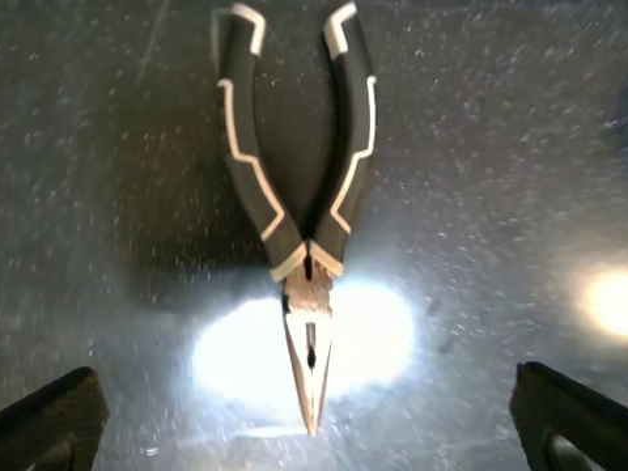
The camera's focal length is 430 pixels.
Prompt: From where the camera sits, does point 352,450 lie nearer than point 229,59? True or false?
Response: False

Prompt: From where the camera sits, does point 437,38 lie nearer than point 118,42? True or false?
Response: False

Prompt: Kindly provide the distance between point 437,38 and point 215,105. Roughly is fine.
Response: ~0.09 m

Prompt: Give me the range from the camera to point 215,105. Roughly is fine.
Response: It's 0.16 m away.

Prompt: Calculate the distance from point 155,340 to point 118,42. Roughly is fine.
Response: I'd say 0.11 m.

